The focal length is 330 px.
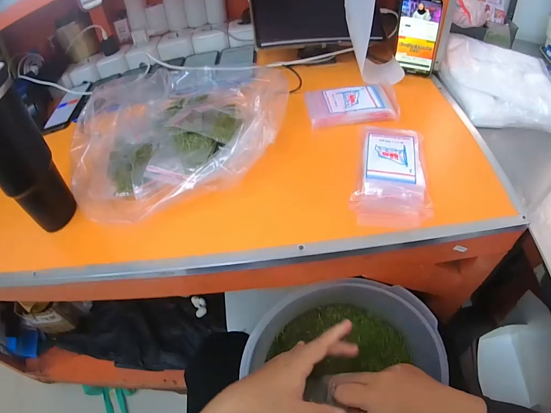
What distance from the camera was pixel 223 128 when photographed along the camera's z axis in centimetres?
42.1

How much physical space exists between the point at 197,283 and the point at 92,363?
3.021 ft

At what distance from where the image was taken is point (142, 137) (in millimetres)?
434

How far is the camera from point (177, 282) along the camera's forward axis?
407 mm

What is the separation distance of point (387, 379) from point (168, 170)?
333 mm

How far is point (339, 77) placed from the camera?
550mm

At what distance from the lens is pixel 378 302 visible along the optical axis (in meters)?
0.44

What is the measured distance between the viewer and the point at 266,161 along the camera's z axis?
16.83 inches

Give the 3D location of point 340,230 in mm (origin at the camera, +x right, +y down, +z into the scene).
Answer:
(70, 26, 355)

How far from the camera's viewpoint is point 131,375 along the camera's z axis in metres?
0.94

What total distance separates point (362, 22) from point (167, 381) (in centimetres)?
111.1

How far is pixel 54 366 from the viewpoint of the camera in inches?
37.79

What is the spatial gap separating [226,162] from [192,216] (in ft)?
0.25

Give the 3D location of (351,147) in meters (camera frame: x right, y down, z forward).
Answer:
(0.099, -0.077, 0.423)

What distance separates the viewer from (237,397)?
0.27 metres

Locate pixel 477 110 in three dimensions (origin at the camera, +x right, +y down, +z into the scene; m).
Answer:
(0.350, -0.176, 0.492)
